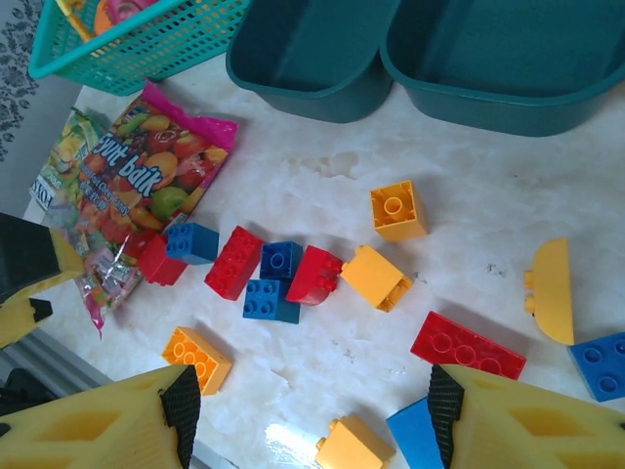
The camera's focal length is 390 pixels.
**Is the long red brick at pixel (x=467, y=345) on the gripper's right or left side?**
Right

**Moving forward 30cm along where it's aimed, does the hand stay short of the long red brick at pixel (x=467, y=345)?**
No

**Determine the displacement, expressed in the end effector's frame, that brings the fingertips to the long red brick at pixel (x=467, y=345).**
Right 10.0cm; down 9.7cm; forward 12.4cm

